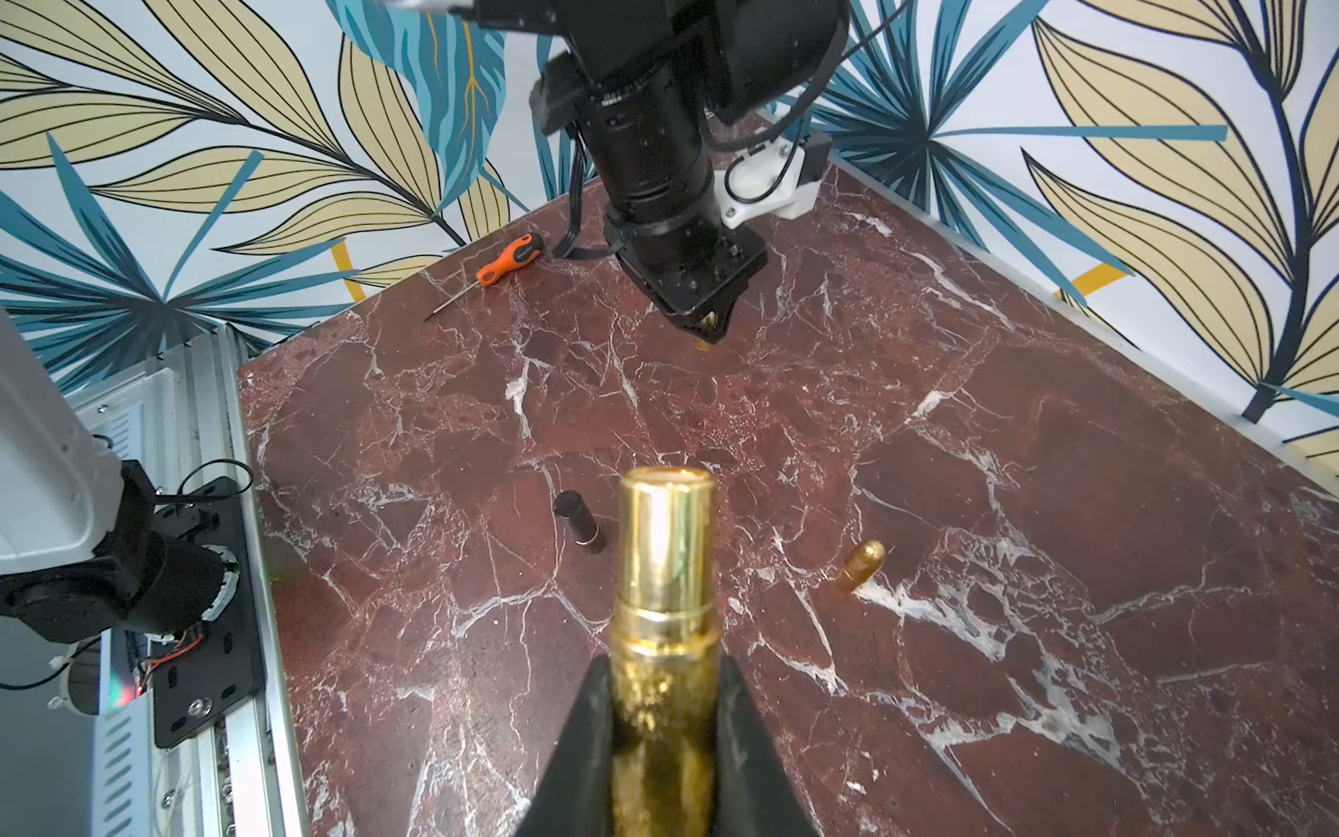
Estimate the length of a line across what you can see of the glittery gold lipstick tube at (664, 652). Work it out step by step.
True span: about 1.8 cm
Opposite edges: (610, 652), (719, 652)
Span in the image = 719 - 610 = 109 px
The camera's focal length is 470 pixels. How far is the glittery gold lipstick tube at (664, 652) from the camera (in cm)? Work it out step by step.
Distance = focal length * true span / span in the image = 470 * 1.8 / 109 = 7.8 cm
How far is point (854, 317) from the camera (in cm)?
46.2
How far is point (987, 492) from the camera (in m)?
0.366
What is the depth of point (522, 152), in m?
0.612
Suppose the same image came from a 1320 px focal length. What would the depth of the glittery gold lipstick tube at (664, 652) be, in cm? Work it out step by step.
Distance = focal length * true span / span in the image = 1320 * 1.8 / 109 = 21.8 cm
